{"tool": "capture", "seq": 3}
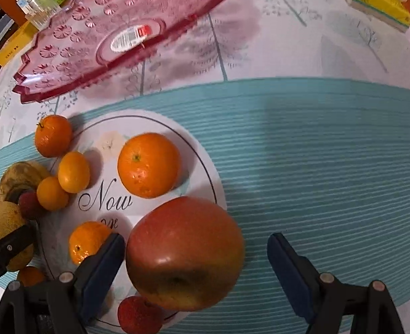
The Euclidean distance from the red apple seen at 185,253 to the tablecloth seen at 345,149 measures 15 cm.
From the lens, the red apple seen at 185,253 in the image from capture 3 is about 9 cm away.
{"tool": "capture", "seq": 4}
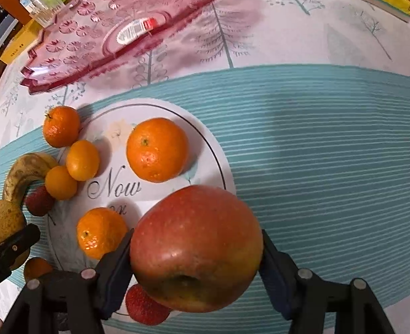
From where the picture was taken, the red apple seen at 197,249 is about 7 cm away.
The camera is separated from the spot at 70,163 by 15 cm.
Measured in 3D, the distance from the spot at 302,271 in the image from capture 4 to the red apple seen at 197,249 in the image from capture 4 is 5 cm.
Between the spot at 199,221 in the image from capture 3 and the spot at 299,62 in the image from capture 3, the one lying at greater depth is the spot at 299,62 in the image from capture 3.
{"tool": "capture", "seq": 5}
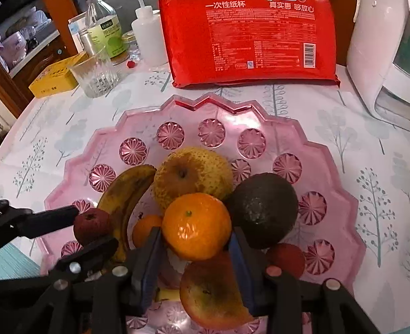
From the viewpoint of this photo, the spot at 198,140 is 22 cm away.
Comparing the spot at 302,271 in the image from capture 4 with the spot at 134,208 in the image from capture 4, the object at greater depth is the spot at 134,208 in the image from capture 4.
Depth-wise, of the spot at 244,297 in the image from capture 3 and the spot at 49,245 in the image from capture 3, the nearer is the spot at 244,297 in the image from capture 3.
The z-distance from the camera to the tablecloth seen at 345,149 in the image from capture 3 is 14 cm.
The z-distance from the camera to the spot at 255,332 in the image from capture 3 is 11 cm.
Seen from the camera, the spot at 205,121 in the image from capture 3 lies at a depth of 17 cm.
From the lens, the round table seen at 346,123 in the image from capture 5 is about 26 cm away.
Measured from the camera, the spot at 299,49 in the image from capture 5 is 25 cm away.
